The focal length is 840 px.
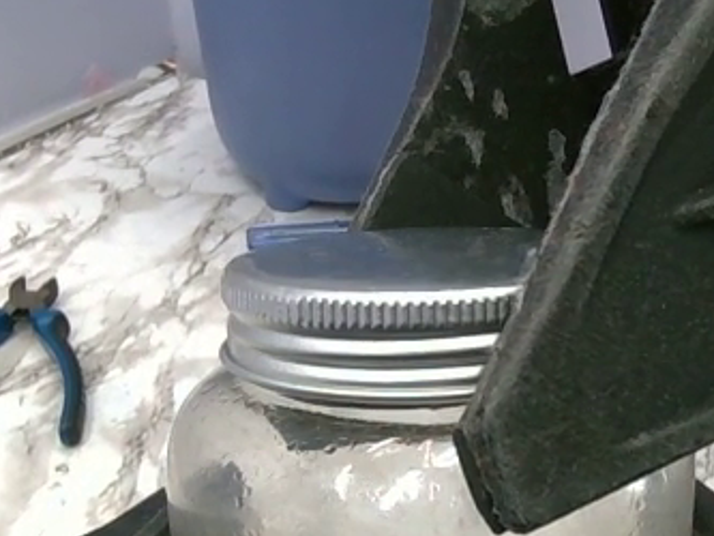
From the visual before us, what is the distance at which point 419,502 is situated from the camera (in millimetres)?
88

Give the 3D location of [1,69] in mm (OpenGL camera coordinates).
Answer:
(-298, 165, -789)

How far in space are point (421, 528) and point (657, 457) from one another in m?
0.03

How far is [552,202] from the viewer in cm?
16.7

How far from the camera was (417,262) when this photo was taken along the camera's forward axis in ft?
0.33

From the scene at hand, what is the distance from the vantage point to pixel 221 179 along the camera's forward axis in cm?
74.0

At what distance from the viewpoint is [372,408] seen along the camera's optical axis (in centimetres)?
9.2

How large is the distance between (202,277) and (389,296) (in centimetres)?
54.4

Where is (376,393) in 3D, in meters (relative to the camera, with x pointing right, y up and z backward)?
(0.002, -0.014, -0.091)

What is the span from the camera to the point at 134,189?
722mm

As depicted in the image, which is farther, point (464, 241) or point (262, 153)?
point (262, 153)

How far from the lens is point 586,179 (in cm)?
8.8

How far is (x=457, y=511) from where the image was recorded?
0.09m

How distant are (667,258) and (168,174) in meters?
0.69

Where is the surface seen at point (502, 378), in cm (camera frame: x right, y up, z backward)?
(1.4, -1.1, -8.1)

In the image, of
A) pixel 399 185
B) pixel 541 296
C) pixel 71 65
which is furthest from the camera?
pixel 71 65

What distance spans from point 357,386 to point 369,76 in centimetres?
54.9

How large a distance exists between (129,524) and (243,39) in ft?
1.79

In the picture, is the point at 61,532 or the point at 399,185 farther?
the point at 61,532

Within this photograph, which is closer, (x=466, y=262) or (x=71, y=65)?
(x=466, y=262)

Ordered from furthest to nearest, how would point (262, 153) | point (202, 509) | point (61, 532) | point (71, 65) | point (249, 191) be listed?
1. point (71, 65)
2. point (249, 191)
3. point (262, 153)
4. point (61, 532)
5. point (202, 509)

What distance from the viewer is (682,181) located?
8.7 cm

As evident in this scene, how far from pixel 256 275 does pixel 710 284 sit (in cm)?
5.2
